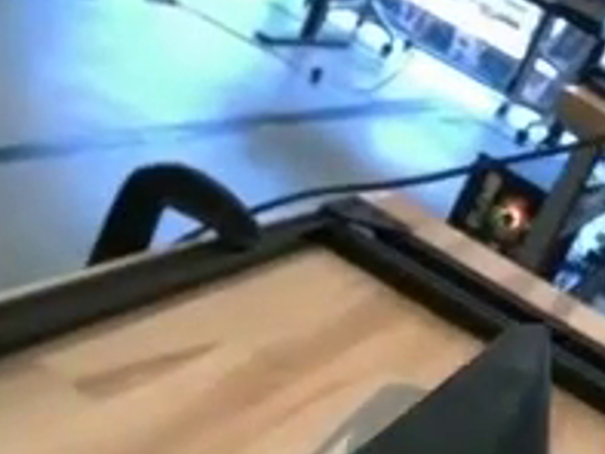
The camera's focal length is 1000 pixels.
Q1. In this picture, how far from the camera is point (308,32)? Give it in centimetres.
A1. That's 491.1 cm.

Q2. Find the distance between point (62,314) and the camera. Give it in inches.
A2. Approximately 22.9 in.

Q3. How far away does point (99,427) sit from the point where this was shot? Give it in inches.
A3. Around 20.5 in.

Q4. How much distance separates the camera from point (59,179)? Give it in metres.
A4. 2.710 m.

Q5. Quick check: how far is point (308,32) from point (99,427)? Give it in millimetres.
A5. I'd say 4511 mm.

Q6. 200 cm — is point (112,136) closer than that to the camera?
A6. No

